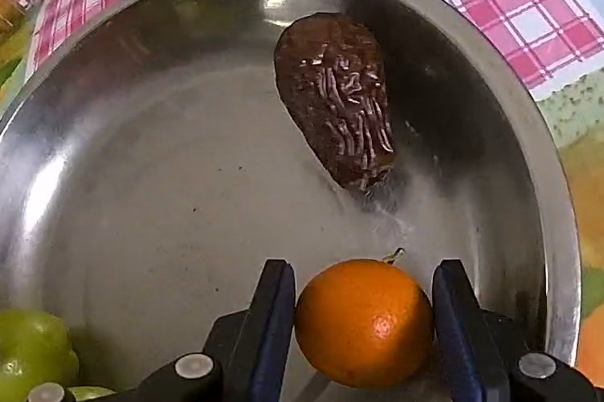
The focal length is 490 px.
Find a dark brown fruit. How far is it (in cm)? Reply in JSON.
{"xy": [331, 87], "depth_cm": 14.4}
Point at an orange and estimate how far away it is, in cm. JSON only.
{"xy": [362, 318], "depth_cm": 11.4}
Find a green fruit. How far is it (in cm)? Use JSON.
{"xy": [32, 340], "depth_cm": 13.7}
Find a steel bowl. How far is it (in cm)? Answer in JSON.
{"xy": [144, 173], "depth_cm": 18.7}
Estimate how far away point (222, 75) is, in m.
0.194
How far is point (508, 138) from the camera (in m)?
0.123
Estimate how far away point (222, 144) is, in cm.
18.3
